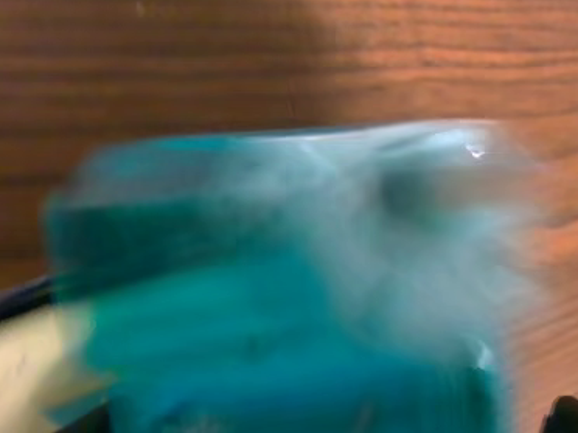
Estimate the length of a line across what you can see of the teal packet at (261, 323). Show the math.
Actual size ≈ 13.7 cm
Endpoints: (90, 323), (515, 323)
Size in pixels = 515 - 90 = 425 px
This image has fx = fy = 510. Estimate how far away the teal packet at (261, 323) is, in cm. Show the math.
Distance from the camera = focal length × actual size / size in pixels = 510 × 13.7 / 425 = 16.4 cm
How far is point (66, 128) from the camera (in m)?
0.123
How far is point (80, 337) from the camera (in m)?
0.126
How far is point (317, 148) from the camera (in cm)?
15.2
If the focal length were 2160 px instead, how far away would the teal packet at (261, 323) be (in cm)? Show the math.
Distance from the camera = focal length × actual size / size in pixels = 2160 × 13.7 / 425 = 69.6 cm
